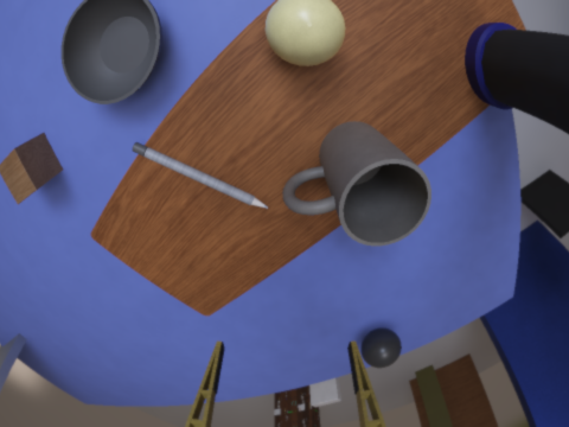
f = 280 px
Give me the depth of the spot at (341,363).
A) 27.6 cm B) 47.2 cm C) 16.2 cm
B
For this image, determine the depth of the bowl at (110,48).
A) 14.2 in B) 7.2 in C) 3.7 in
B
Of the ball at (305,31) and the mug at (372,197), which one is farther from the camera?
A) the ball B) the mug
B
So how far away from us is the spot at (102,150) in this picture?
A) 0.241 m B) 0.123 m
A
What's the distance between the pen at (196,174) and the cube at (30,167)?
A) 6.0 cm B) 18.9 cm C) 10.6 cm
B
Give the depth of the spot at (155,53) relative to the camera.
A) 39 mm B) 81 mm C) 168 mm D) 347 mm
C
